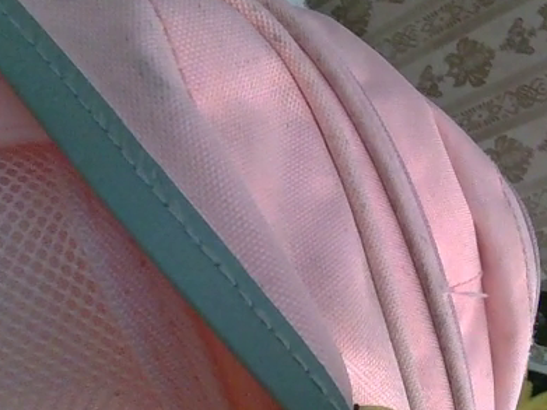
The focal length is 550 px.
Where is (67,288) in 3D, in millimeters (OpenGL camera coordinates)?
(-35, -15, -99)

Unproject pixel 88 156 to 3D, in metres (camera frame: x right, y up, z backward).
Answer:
(-0.025, 0.007, -0.080)

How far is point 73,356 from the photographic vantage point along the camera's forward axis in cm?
9.9

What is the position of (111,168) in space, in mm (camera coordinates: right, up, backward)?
(-22, 5, -79)

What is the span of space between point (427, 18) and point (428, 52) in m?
0.04

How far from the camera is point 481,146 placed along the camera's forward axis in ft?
2.41

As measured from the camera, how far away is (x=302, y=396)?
0.234ft

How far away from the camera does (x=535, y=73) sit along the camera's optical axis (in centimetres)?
67.0

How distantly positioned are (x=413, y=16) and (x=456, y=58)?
8.7cm

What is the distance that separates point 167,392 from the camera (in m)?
0.10

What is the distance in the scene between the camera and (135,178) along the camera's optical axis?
0.259ft

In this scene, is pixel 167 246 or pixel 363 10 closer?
pixel 167 246

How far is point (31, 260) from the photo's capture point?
0.10 meters

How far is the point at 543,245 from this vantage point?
28.02 inches

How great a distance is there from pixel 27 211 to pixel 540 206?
72.5 centimetres

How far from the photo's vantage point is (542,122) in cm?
67.6

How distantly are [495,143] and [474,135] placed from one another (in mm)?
32

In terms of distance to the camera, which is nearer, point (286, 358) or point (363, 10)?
point (286, 358)

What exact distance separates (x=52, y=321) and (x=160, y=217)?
0.120ft
